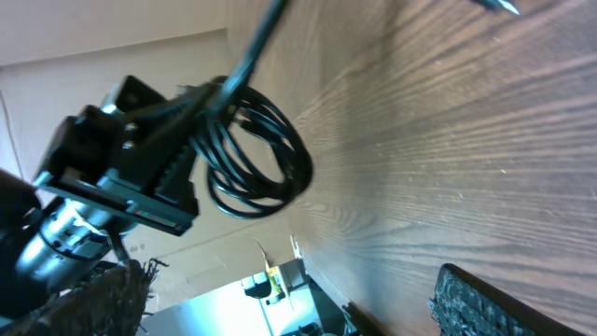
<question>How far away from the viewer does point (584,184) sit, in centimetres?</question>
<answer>Roughly 13.6 centimetres.</answer>
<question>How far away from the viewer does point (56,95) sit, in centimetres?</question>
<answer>Roughly 86.3 centimetres.</answer>
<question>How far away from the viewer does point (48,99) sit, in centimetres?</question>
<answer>Roughly 86.0 centimetres.</answer>
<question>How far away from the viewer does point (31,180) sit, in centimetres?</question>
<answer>Roughly 85.4 centimetres.</answer>
